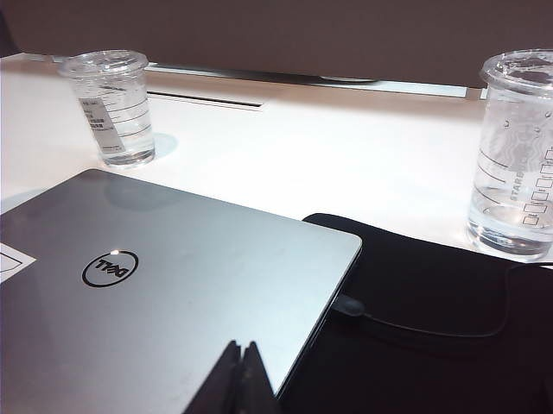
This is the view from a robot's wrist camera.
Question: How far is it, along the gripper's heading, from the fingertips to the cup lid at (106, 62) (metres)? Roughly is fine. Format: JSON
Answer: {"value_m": 0.39}

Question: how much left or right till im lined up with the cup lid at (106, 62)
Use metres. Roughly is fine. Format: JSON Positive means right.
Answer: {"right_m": -0.19}

